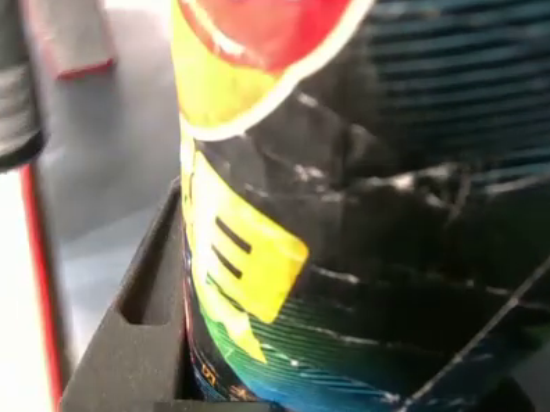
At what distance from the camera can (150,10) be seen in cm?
41.5

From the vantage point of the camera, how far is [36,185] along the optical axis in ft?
0.885

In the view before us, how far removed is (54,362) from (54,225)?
0.082 m

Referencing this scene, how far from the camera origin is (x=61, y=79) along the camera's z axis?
0.338 meters

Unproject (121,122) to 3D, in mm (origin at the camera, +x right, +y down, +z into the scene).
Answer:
(-109, -59, 313)

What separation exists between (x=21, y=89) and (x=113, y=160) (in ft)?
0.367

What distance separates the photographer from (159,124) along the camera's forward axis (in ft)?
1.031

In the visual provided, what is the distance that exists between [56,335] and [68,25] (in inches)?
8.40

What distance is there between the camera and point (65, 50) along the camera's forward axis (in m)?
0.315

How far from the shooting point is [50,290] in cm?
22.6

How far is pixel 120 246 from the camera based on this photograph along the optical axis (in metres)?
0.245

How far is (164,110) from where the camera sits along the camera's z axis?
32.4 centimetres

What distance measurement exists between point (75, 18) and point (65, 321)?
21.0 centimetres

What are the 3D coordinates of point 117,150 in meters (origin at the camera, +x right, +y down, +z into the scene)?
(-0.105, -0.037, 0.294)

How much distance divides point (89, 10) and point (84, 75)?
0.188ft

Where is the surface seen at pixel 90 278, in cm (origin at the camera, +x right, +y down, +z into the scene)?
(-9.7, 3.8, 23.1)

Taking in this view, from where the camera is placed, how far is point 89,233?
24.9 cm
